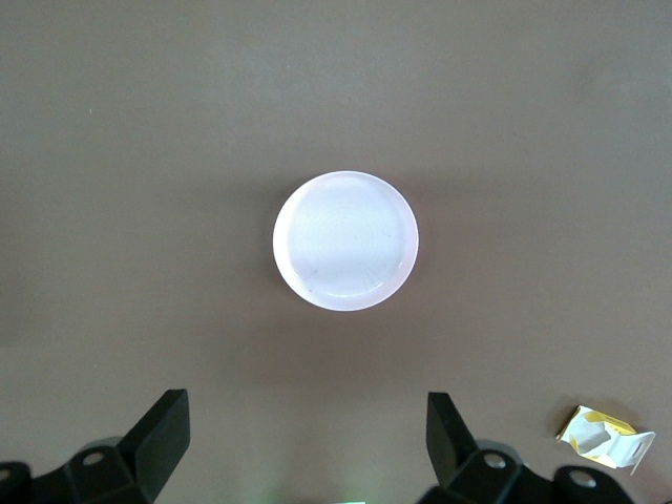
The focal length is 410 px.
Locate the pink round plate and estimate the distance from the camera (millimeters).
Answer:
(344, 240), 532 millimeters

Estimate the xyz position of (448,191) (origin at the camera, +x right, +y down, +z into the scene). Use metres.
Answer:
(0.141, -0.080, 0.521)

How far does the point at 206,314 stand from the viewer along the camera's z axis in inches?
22.06

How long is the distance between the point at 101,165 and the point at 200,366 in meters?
0.301

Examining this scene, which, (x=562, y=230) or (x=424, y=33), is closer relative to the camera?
(x=424, y=33)

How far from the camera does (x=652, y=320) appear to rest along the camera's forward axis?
58.4 centimetres

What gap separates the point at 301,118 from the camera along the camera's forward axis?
19.26 inches

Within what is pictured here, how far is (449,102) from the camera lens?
48.9 centimetres

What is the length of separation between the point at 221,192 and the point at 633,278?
0.575 meters

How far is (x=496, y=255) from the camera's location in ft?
1.796

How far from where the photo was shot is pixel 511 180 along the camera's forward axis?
0.518 m

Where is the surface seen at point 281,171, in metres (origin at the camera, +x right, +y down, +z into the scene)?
(-0.071, -0.102, 0.507)

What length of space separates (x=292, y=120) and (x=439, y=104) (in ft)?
0.586

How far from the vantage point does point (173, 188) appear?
1.671 feet

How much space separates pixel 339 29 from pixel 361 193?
0.623 ft

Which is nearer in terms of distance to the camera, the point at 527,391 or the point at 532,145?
the point at 532,145

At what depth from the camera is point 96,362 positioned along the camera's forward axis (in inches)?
22.75
